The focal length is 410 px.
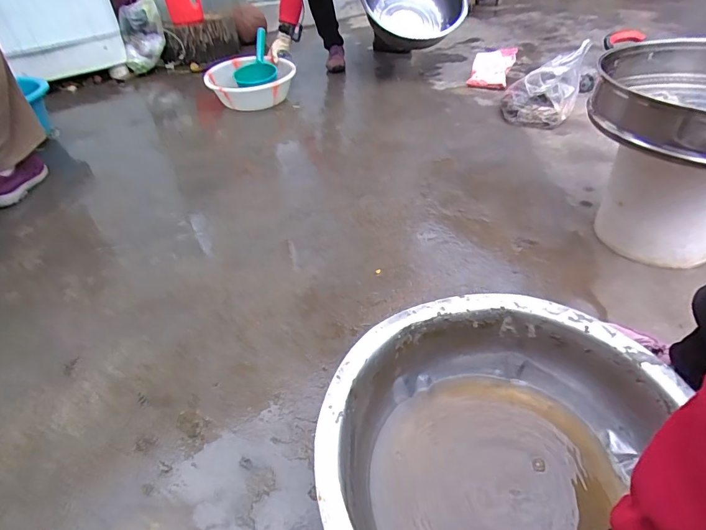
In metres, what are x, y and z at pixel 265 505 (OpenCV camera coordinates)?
(-0.114, 0.314, 0.535)

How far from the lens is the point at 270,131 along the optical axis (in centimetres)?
137.9

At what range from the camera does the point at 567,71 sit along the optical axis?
4.054 ft

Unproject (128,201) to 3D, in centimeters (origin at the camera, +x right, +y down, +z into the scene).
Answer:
(-60.8, -17.1, 111.0)

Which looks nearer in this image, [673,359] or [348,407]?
[348,407]

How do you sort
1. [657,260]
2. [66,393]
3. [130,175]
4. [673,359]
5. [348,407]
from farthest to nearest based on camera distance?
1. [130,175]
2. [657,260]
3. [66,393]
4. [673,359]
5. [348,407]

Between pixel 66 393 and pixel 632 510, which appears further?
pixel 66 393

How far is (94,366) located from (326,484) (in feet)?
1.666

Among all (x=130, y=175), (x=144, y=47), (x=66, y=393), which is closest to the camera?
(x=66, y=393)

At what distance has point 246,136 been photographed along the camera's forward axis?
137.9 centimetres

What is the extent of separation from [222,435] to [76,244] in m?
0.663

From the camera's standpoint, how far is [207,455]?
0.583m

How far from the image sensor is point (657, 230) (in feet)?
2.471

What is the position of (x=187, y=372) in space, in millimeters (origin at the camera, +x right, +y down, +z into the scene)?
(-281, 182, 696)

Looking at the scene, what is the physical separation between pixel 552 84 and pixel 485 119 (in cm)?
22.5

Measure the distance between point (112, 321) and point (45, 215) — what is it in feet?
1.765

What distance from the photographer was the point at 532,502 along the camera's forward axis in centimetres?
50.4

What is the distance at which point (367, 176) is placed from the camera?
3.765 ft

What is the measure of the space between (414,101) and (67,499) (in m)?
1.522

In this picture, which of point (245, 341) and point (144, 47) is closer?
point (245, 341)

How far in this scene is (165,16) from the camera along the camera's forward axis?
1.867 metres

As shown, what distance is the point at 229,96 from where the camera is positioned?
149.3 centimetres

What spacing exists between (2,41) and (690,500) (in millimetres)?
2212
